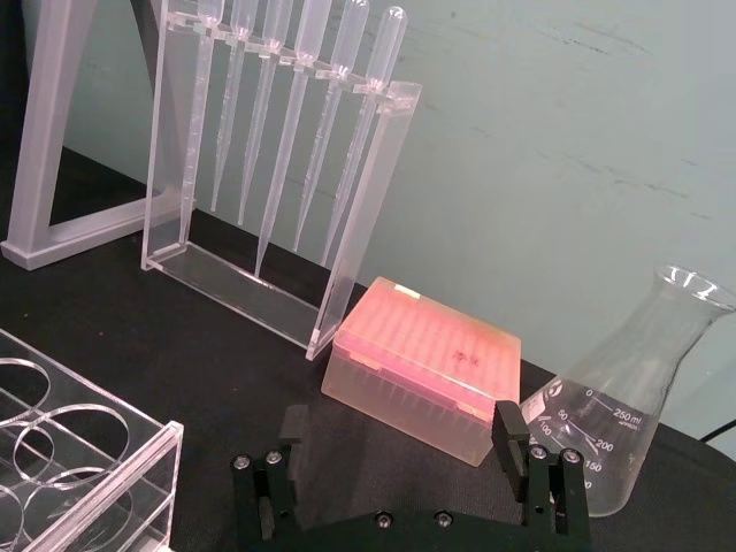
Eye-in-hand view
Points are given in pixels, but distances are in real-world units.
What's the length of the vector from point (352, 343) to point (432, 169)?
Answer:
About 0.456 m.
What's the length of the vector from point (300, 505) to point (23, 267)?
Answer:
About 0.248 m.
What's the length of the vector from point (316, 156) to point (143, 409)?
Answer:
About 0.176 m.
Quick one: depth of point (300, 505)?
Answer:
About 0.226 m.
